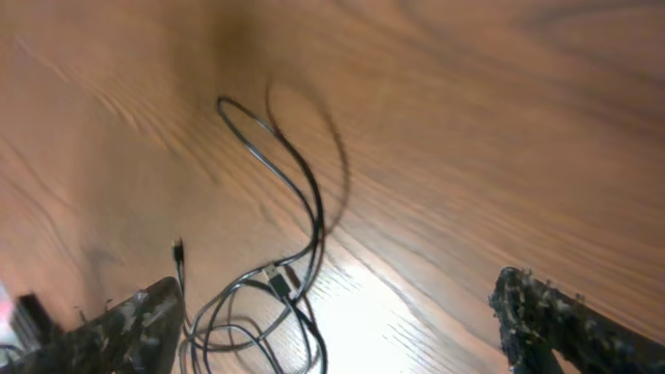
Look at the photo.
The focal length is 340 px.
1. Say the depth of the surface at 529,39. Measure in cm. Roughly is fine.
Approximately 24 centimetres.
2. Say the depth of the surface at 90,108. Measure in cm. Roughly is fine.
Approximately 54 centimetres.
3. Say the depth of the surface at 296,73. Measure in cm. Roughly is fine.
Approximately 34 centimetres.
4. Say the depth of the surface at 335,76. Measure in cm. Roughly is fine.
Approximately 32 centimetres.
5. Say the depth of the surface at 74,144. Measure in cm. Roughly is fine.
Approximately 56 centimetres.
6. Say the depth of the surface at 223,211. Measure in cm. Roughly is fine.
Approximately 39 centimetres.
